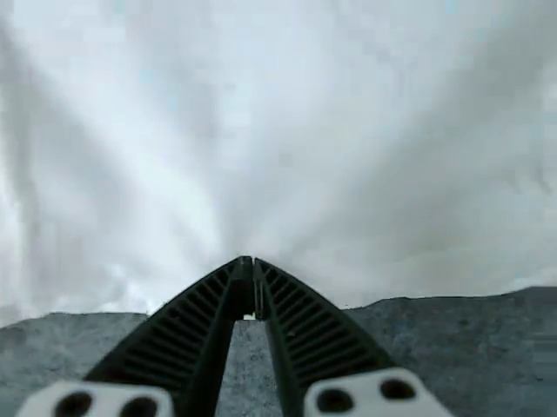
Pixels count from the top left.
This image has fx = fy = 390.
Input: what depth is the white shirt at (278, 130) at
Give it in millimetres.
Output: About 130 millimeters.
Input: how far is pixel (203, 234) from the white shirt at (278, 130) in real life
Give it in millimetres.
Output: Estimated: 47 millimeters.
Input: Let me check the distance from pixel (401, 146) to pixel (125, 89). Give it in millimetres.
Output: It comes to 91 millimeters.
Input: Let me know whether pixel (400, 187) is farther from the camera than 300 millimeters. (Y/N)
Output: N
